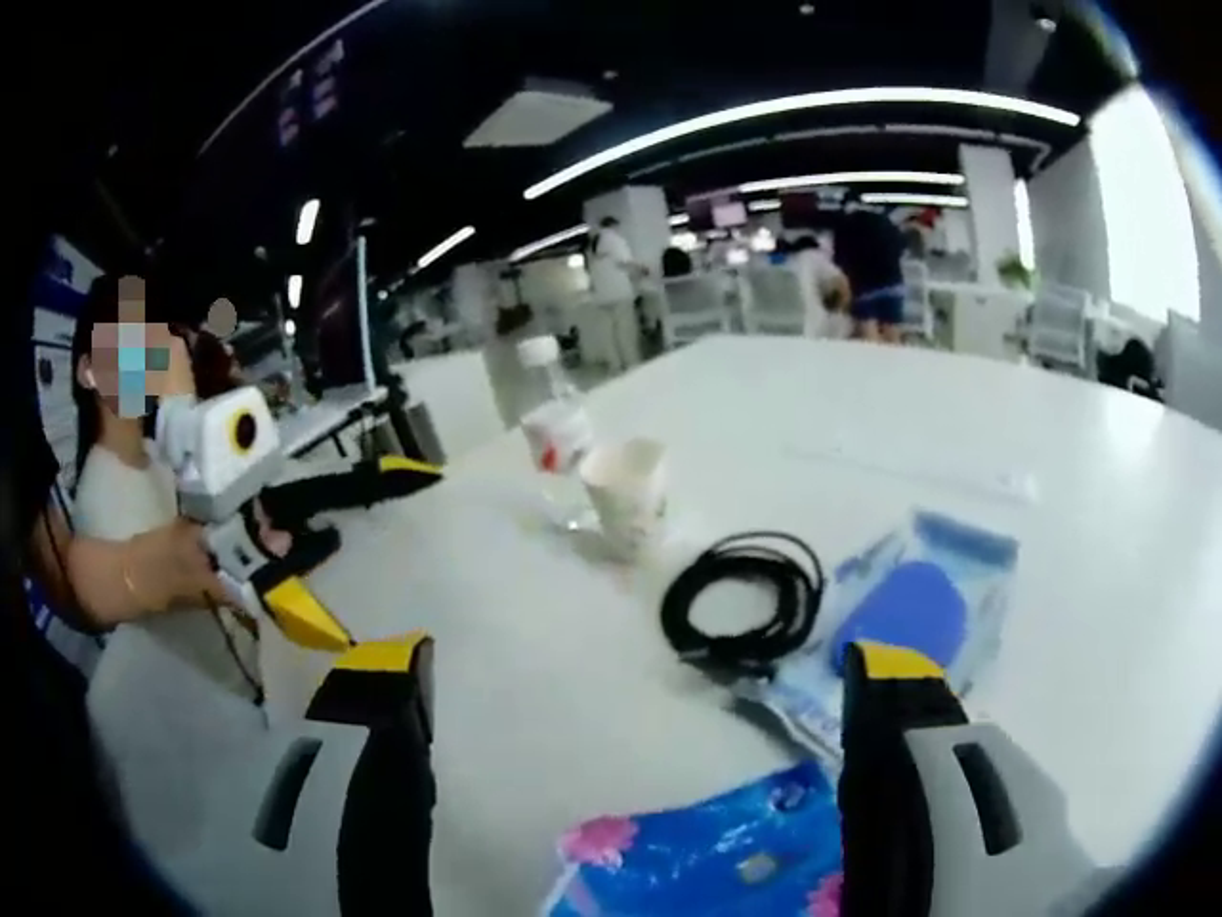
Q: Consider two statements: the bagged blue mouse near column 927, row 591 is to the right of the cup, and the bagged blue mouse is to the left of the cup. Which statement fails, the first claim or the second claim?
A: The second claim
Q: Placing cropped thumbnails of the bagged blue mouse and the cup side by side in their original left-to-right order, which would be at the left end, the cup or the bagged blue mouse?
A: The cup
Q: Comparing closeness to the camera, which of these claims is a mistake: the cup is nearer or the bagged blue mouse is nearer?
A: The cup is nearer
Q: Which would a tape measure from the camera show a bigger reading for, the bagged blue mouse or the cup?
A: The cup
